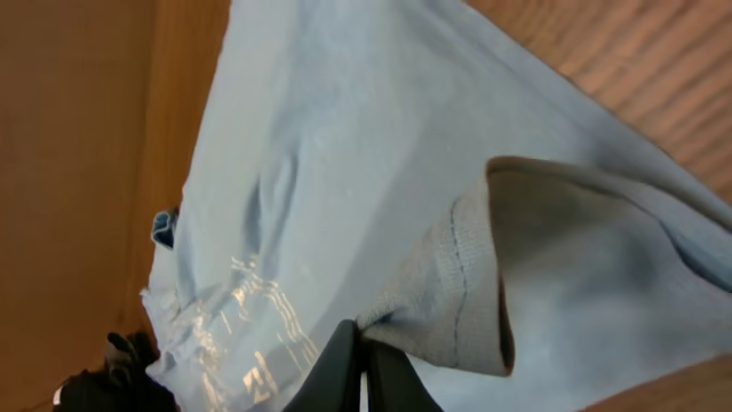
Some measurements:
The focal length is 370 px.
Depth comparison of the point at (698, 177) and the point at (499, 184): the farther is the point at (499, 184).
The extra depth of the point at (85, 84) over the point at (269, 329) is 0.078 metres.
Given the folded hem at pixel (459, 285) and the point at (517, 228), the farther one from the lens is the point at (517, 228).
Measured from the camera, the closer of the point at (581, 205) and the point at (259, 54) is the point at (581, 205).
